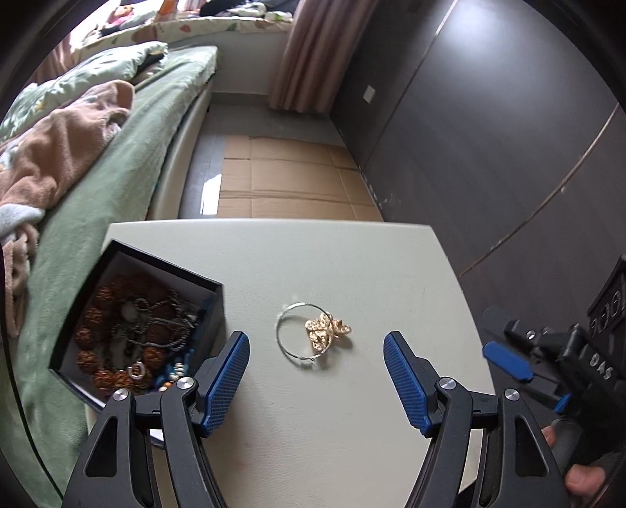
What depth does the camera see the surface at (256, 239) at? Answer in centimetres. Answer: 24.4
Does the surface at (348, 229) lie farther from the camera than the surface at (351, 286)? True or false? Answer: true
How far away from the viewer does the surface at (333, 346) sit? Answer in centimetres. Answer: 21.0
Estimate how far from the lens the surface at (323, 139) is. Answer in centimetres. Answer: 125.7
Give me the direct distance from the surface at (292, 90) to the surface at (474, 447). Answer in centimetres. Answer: 163.8
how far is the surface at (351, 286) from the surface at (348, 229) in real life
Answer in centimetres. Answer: 7.8
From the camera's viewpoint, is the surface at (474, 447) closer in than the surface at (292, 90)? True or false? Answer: true
